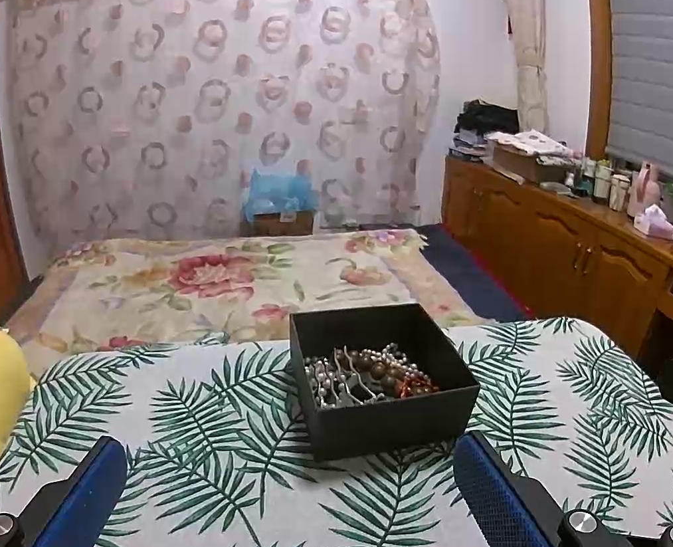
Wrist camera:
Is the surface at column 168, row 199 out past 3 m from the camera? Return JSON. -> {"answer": false}
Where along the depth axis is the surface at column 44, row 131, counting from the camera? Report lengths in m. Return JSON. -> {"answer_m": 1.64}
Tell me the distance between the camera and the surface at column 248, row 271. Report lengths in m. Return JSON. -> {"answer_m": 1.24}
